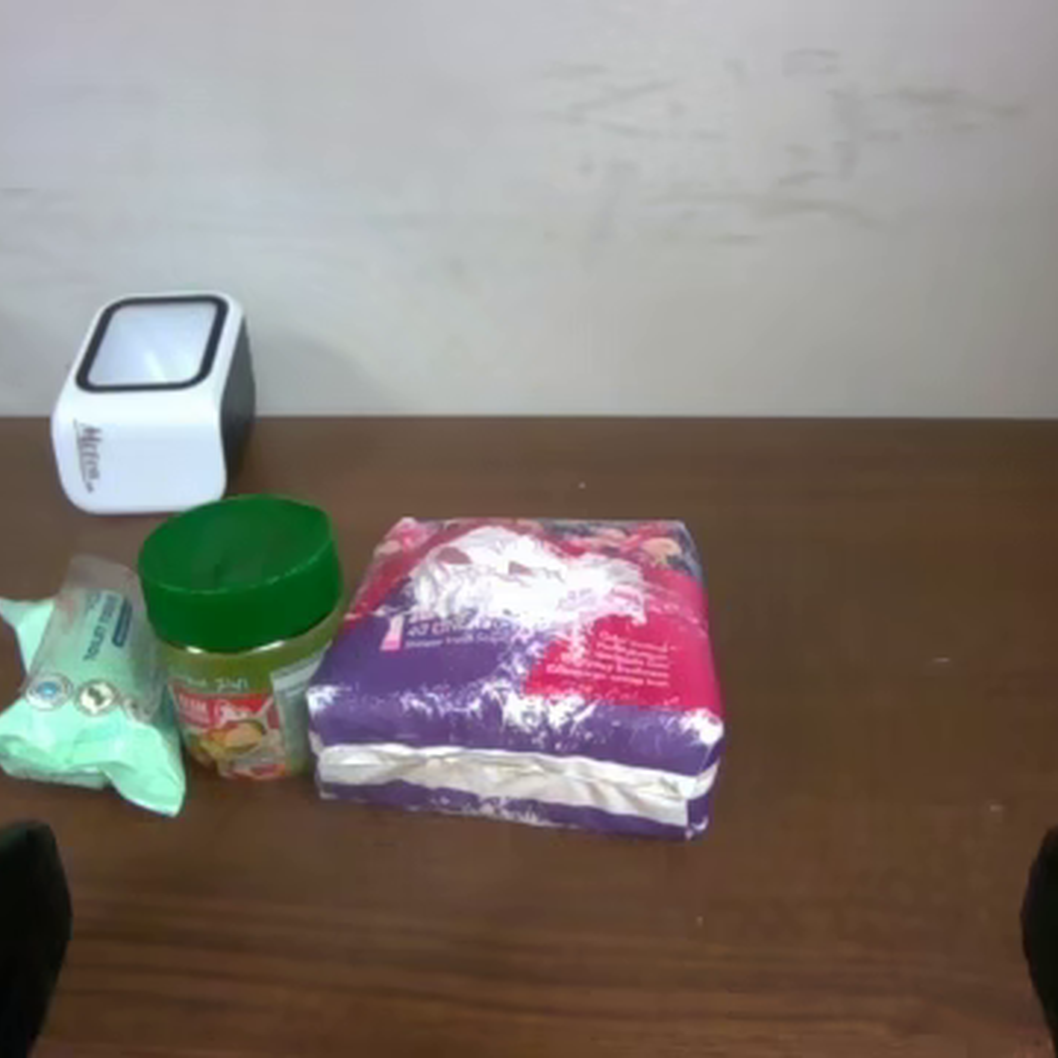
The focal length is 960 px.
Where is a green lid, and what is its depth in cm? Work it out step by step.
Position in the image: (239, 568)
Edges: (146, 594), (336, 552)
Size in the image = √((336 - 146)² + (594 - 552)²) = 195 px
Real size ≈ 6.1 cm
Depth = focal length × real size / size in the image = 960 × 6.1 / 195 = 30.0 cm
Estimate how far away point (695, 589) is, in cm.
35.6
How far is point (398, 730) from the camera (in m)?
0.302
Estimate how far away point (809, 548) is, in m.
0.479
